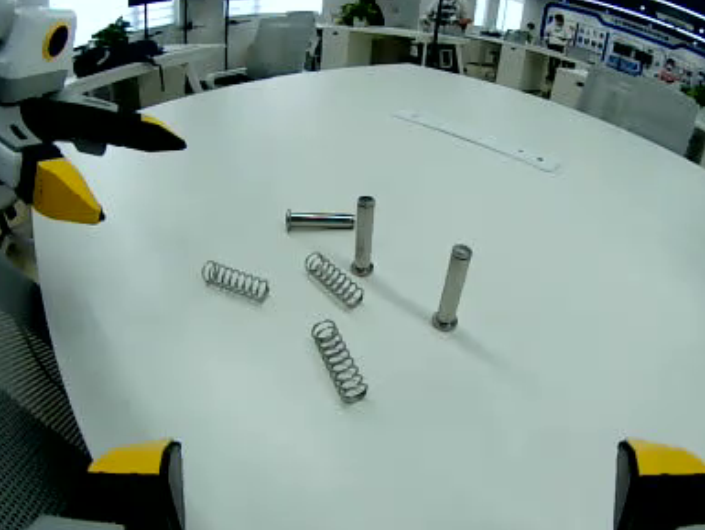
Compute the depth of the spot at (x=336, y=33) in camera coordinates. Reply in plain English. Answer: The distance between the lens and the spot at (x=336, y=33) is 140.1 inches.
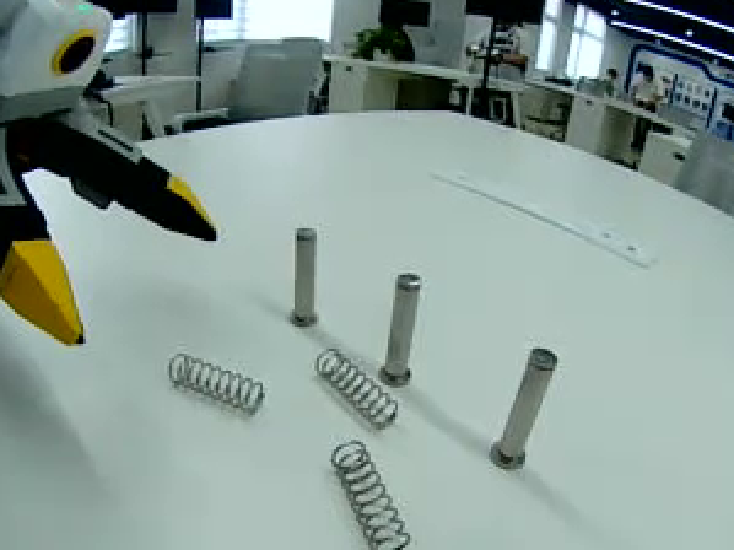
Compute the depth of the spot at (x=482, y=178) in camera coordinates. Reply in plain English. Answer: The distance between the lens and the spot at (x=482, y=178) is 27.6 inches.
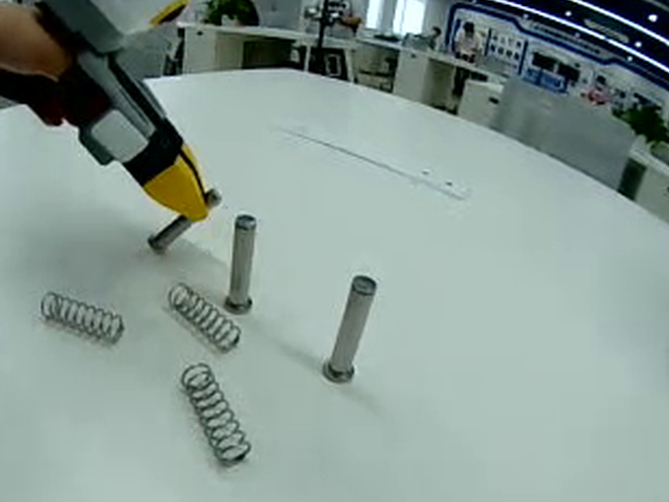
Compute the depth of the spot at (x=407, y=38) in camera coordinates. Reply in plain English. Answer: The distance between the lens and the spot at (x=407, y=38) is 234.5 inches.
